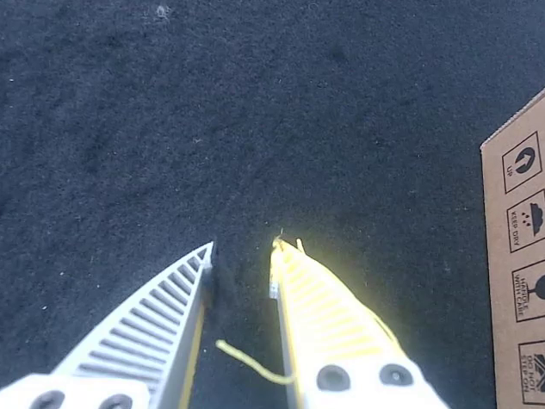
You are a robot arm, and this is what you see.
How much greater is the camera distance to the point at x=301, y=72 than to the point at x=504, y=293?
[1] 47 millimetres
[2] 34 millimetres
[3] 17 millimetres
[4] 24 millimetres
1
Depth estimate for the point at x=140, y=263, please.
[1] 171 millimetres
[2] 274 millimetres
1
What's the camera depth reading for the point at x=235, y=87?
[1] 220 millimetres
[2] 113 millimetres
1
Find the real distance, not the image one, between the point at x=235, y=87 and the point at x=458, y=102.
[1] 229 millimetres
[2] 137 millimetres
2
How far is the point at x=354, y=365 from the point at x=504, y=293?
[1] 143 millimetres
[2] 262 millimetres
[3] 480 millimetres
1
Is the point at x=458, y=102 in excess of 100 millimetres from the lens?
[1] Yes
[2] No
1
